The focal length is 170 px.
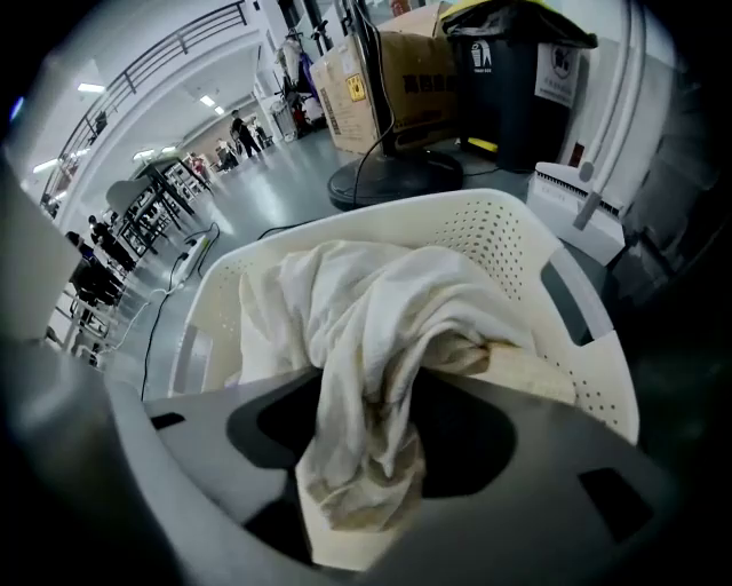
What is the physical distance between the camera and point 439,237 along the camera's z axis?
177 millimetres

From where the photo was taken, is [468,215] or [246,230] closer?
[468,215]

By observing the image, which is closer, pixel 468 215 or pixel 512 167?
pixel 468 215

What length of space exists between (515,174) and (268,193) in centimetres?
100.4

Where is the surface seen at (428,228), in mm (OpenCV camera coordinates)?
(61, -61, 171)

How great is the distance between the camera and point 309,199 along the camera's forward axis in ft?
1.71

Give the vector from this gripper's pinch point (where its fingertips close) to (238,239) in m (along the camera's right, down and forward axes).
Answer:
(-0.451, -0.216, 0.401)

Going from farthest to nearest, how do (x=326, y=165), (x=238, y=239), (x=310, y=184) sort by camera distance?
(x=326, y=165) > (x=310, y=184) > (x=238, y=239)

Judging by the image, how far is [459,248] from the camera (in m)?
0.18

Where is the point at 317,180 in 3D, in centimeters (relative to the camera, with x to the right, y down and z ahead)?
(-20.9, -42.5, 61.3)

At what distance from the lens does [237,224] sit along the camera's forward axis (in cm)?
59.5

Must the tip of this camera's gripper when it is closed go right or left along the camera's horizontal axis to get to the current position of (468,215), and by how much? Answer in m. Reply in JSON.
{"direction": "right", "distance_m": 0.110}

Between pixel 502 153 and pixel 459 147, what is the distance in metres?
0.25

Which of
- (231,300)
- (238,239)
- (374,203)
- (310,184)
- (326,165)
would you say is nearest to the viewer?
(231,300)

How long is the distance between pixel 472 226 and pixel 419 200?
69mm

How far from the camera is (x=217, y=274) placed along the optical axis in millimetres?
169

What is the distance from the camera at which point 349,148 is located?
73.3 cm

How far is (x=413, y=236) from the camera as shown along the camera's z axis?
177 mm

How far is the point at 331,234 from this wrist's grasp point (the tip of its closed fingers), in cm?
12.8

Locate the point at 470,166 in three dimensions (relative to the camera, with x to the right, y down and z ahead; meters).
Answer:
(0.335, -0.398, 0.457)

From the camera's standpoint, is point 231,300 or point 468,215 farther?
point 231,300

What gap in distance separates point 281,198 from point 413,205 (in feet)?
2.15

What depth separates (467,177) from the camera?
0.42 meters

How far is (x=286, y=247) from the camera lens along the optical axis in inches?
6.85

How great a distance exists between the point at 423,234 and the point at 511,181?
0.49 meters

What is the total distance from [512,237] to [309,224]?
0.20 meters
